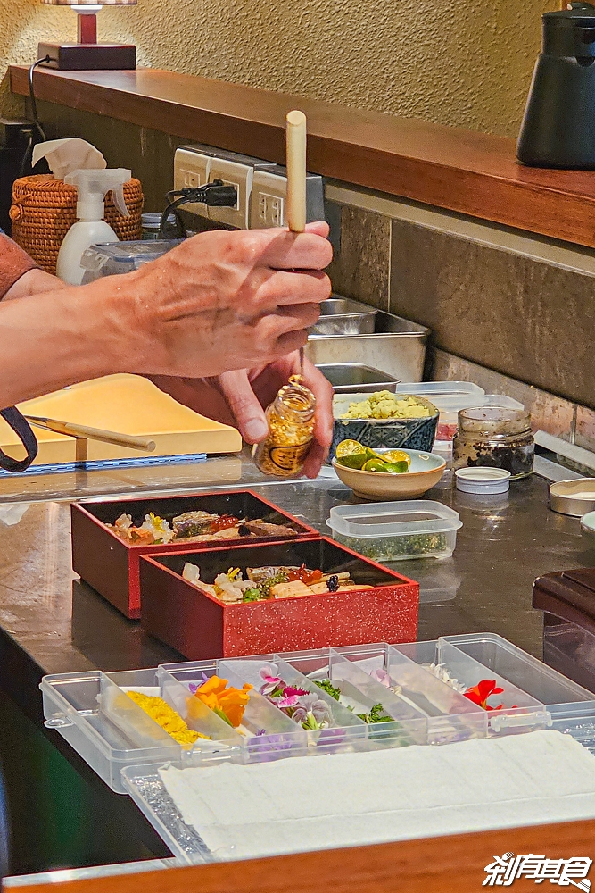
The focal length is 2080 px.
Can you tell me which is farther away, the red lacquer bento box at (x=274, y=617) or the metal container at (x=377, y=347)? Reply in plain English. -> It's the metal container.
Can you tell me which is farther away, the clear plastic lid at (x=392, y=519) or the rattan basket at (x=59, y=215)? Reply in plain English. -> It's the rattan basket.
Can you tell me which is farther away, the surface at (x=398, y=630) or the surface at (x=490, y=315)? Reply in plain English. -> It's the surface at (x=490, y=315).
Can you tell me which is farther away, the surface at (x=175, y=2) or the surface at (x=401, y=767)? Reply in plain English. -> It's the surface at (x=175, y=2).
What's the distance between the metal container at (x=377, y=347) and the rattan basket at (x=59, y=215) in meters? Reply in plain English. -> That's roughly 0.71 meters.
